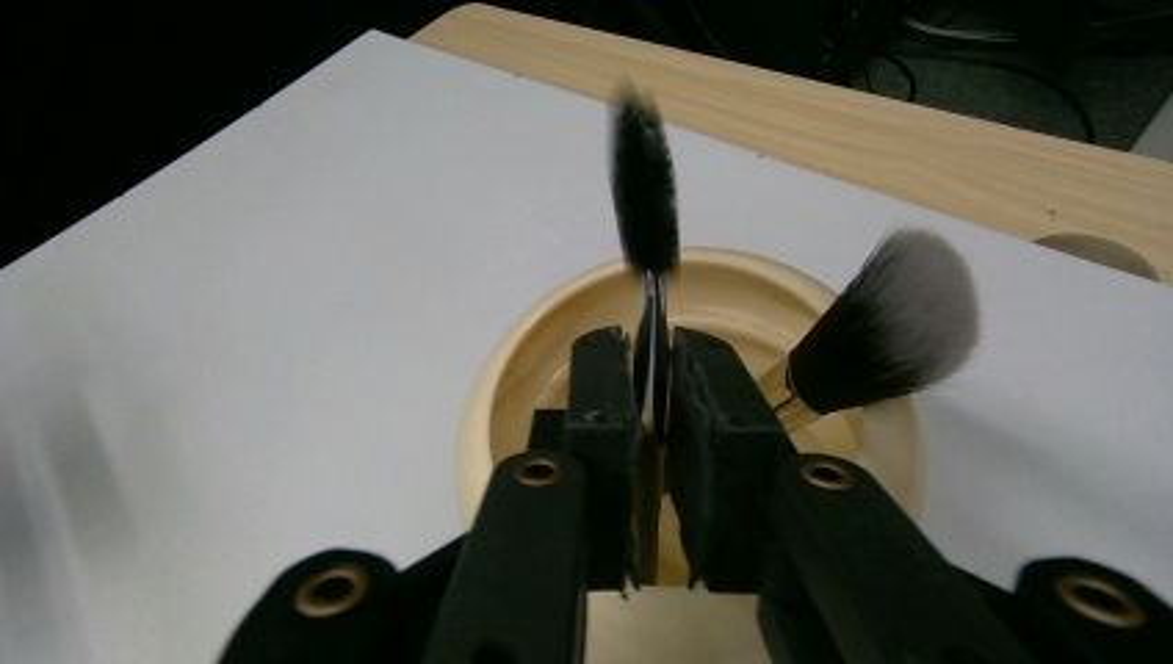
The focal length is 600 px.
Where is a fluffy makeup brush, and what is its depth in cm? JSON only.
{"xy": [889, 338], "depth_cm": 9.9}
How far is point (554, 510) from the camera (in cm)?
6.4
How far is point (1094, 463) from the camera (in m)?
0.189
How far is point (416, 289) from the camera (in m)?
0.315
